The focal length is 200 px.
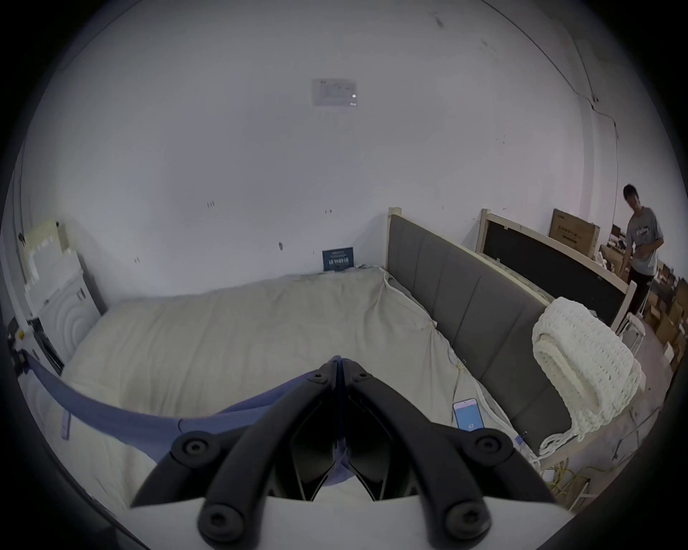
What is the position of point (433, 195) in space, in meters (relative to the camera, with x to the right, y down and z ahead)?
(0.549, -0.496, 1.122)

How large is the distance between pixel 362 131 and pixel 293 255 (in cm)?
76.5

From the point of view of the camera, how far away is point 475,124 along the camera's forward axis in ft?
3.054

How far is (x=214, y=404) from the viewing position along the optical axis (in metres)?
0.440

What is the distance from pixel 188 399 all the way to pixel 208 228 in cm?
83.2

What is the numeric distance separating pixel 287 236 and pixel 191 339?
69.0cm

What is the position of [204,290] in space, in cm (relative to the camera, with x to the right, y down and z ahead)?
(-85.0, 8.8, 104.6)

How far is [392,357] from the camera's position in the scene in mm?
593

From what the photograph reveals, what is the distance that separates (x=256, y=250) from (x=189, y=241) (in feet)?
1.309

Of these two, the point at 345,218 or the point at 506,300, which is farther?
the point at 345,218

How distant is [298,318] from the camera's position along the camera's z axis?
786 millimetres

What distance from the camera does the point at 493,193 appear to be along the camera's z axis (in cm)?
120.3

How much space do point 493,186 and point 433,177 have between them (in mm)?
608

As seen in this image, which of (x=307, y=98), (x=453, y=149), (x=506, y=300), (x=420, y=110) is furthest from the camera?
(x=453, y=149)

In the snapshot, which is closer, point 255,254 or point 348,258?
point 255,254

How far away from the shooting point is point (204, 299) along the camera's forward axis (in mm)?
931

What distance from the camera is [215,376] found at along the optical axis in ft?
1.724

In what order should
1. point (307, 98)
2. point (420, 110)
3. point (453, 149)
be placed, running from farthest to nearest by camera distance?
point (453, 149) > point (420, 110) > point (307, 98)

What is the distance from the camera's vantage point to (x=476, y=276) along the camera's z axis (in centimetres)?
48.7

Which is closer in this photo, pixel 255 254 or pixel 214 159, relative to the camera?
pixel 214 159

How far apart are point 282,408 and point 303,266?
1.107 metres

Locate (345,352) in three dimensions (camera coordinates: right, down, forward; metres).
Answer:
(0.005, 0.248, 0.627)

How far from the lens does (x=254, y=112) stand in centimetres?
71.1
